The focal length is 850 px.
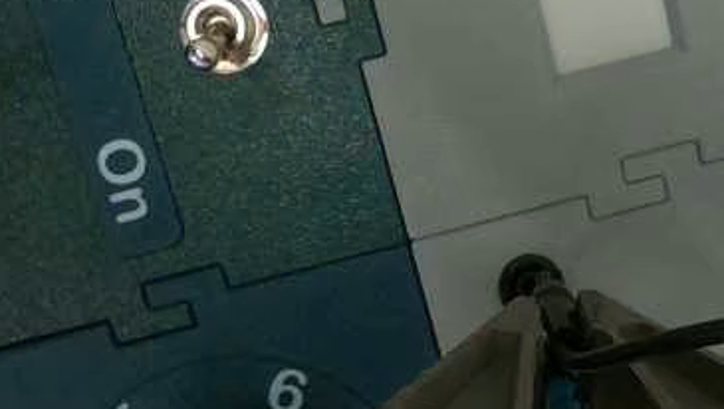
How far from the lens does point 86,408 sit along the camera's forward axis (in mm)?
183

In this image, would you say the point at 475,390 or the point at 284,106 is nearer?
the point at 475,390

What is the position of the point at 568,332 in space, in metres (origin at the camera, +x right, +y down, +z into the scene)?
(0.033, 0.021, 0.132)

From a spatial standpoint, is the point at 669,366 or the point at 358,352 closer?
the point at 669,366

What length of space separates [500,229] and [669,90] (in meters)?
0.044

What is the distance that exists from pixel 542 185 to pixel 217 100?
0.217 feet

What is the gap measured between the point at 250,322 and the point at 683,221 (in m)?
0.091

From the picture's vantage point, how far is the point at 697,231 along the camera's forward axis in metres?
0.167

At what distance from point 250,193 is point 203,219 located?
0.035 feet

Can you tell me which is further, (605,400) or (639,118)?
(639,118)

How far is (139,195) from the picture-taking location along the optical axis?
0.572 ft

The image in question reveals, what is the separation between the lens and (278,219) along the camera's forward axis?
173 mm

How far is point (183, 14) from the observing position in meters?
0.167

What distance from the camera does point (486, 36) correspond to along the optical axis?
0.164m

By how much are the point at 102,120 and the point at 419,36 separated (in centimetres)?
6.3

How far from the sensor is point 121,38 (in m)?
0.169

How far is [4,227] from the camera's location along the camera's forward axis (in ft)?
0.583

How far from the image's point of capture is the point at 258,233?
0.570 ft

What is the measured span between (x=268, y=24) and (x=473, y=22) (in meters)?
0.039

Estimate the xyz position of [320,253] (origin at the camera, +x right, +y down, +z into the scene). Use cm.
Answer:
(-0.7, 1.0, 17.4)

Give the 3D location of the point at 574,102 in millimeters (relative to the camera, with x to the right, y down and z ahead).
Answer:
(43, -21, 165)
